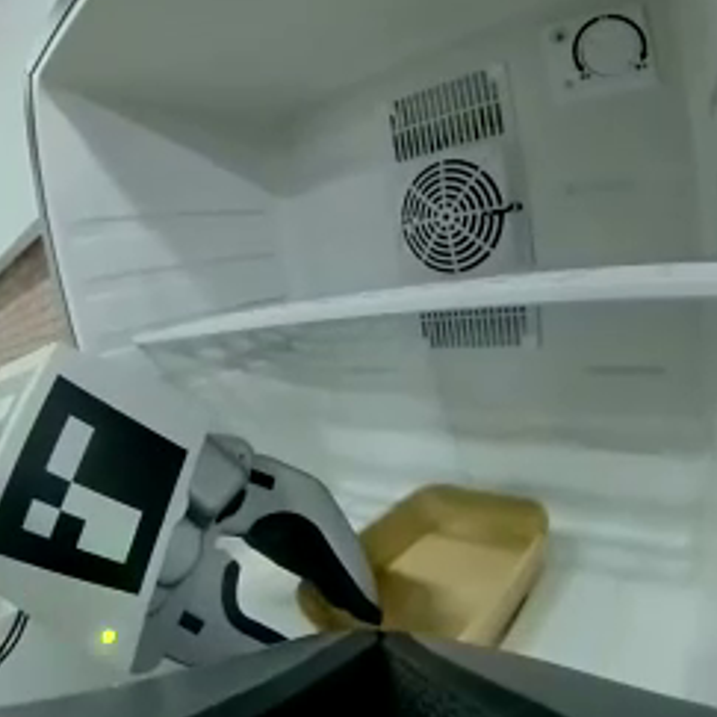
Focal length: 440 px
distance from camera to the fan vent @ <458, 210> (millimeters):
304
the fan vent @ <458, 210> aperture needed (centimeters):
8
